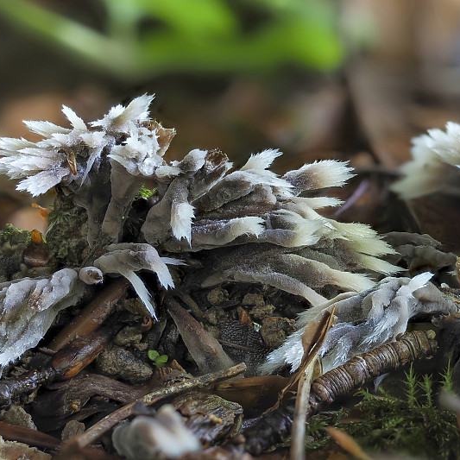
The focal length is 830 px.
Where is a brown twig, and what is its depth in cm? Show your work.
Pixel: (342, 384)
Endpoints: (247, 441), (433, 332)
Apparent size = √((433 - 247)² + (441 - 332)²) = 216 px
Actual size ≈ 3.2 cm
Depth = focal length · actual size / apparent size = 830 · 3.2 / 216 = 12.3 cm
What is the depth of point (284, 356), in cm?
12.6
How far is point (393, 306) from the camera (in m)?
0.130
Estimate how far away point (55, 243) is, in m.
0.149
